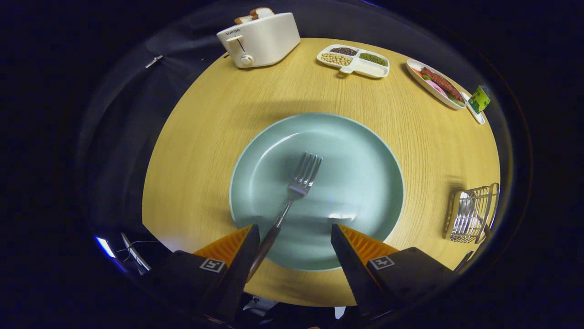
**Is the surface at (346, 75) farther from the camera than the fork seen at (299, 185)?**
yes

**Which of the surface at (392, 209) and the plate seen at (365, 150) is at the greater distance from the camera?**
That's the plate seen at (365, 150).

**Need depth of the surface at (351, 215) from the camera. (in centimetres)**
Close to 16.1 cm.

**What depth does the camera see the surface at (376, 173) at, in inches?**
It's about 6.6 in away.

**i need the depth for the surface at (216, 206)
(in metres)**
Around 0.191 m.

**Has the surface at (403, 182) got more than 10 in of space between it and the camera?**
no

